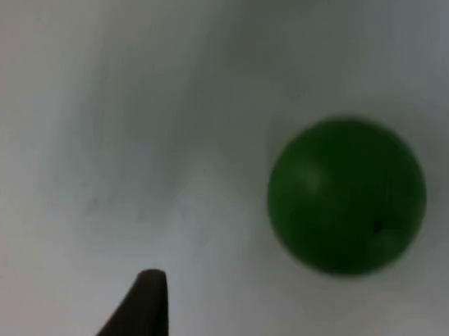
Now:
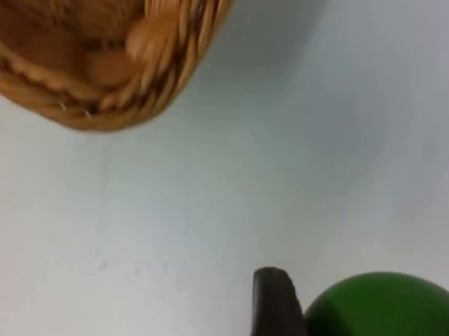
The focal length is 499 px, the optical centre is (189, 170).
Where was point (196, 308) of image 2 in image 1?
[218, 270]
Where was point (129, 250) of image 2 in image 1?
[130, 184]
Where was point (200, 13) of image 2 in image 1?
out of view
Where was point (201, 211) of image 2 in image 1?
[236, 136]
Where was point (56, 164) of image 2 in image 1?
[28, 50]
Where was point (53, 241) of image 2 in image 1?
[22, 164]
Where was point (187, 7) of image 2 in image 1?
out of view
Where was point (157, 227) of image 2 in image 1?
[171, 155]
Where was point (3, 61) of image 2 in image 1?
out of view
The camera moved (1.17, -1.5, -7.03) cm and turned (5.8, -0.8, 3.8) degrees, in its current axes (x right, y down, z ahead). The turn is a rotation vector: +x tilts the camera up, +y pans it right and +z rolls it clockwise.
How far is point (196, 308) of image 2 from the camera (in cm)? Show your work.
Match in image 1: (218, 270)
Lens distortion: small
Corrected for the turn = (218, 270) rotated by (-5.8, 0.8, -3.8) degrees = (234, 321)
Shift in x = 234 − 196 = 38 px
Pixels from centre = 234 − 189 = 45 px
Depth = (focal length × move right − pixels from centre × move ahead) / shift = (499 × 1.17 − 45 × (-7.03)) / 38 = (583.83 − (-316.35)) / 38 = 900.18 / 38 = 23.7 cm
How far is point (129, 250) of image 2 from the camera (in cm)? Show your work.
Match in image 1: (130, 184)
Lens distortion: small
Corrected for the turn = (130, 184) rotated by (-5.8, 0.8, -3.8) degrees = (139, 238)
Shift in y = 238 − 250 = -12 px
Pixels from centre = 238 − 170 = 68 px
Depth = (focal length × move down − pixels from centre × move ahead) / shift = (499 × (-1.5) − 68 × (-7.03)) / (-12) = (-748.5 − (-478.04)) / (-12) = -270.46 / (-12) = 22.5 cm
